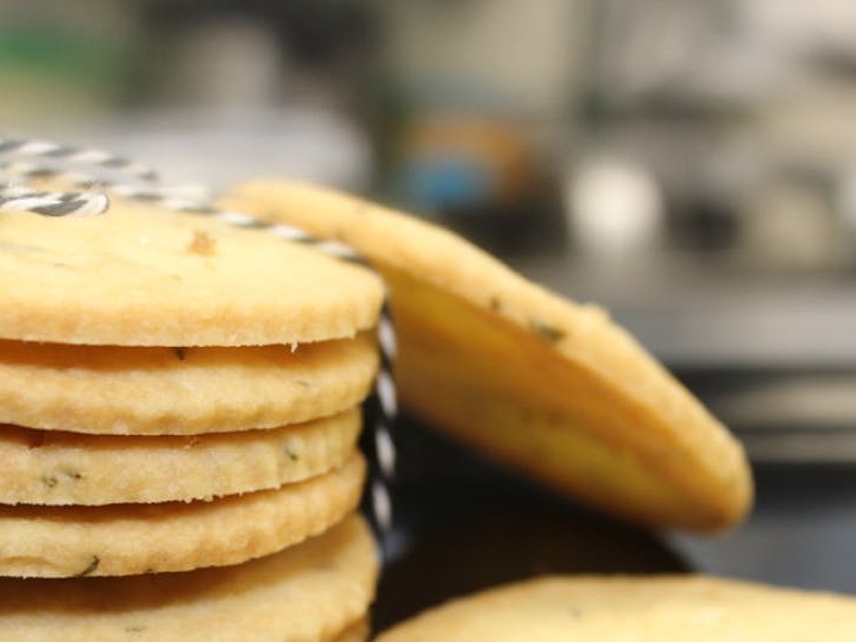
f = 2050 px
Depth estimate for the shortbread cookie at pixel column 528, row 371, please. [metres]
0.203 metres.

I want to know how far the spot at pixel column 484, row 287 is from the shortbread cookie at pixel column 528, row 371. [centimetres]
1.9 centimetres.

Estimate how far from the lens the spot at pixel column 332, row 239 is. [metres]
0.193 metres.

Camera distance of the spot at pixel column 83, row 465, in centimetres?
16.1 centimetres.

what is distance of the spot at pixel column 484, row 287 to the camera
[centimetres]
18.6 centimetres.

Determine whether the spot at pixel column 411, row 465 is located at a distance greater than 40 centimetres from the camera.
Nope.

